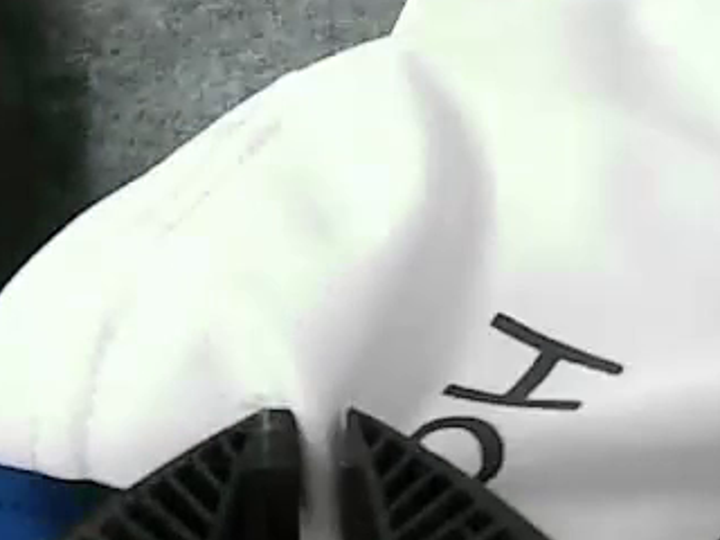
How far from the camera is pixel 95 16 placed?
0.207m

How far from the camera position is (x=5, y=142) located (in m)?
0.185

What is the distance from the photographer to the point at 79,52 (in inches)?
8.11

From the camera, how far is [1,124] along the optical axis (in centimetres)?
18.5

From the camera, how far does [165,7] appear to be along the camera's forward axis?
204 mm

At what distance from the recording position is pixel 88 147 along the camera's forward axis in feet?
0.658

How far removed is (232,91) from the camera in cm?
19.7
